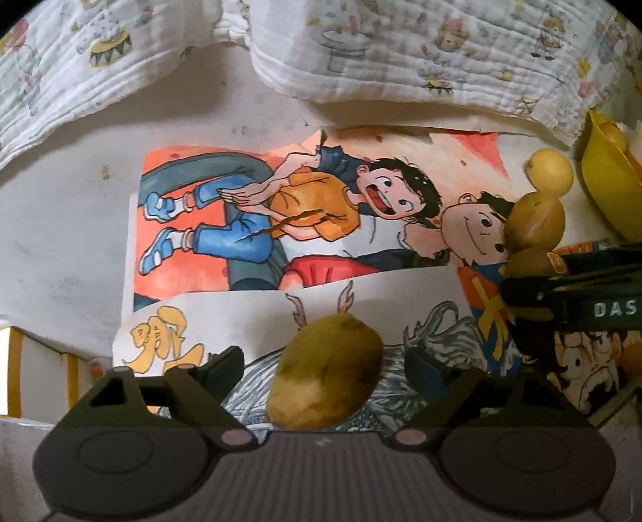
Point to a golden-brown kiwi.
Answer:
(326, 372)

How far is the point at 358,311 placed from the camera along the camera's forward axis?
18.9cm

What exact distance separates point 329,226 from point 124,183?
0.220 metres

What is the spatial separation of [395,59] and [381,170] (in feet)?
0.375

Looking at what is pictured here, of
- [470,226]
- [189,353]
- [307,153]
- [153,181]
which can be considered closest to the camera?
[189,353]

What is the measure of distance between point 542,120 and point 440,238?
214 mm

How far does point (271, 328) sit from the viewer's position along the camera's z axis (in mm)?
178

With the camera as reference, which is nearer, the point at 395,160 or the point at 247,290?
the point at 247,290

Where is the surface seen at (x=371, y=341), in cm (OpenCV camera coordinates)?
(2.3, 3.1, 14.1)

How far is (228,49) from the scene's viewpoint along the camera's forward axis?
167 mm

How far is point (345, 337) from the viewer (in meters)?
0.138

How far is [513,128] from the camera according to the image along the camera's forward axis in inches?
10.57

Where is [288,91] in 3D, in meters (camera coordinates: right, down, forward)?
(-0.021, -0.111, 0.152)

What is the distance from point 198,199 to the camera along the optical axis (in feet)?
0.682

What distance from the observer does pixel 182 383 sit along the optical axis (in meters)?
0.083

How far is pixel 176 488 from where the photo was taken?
0.129 ft

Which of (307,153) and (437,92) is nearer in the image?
(437,92)

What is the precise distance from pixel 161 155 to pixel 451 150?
28.7cm
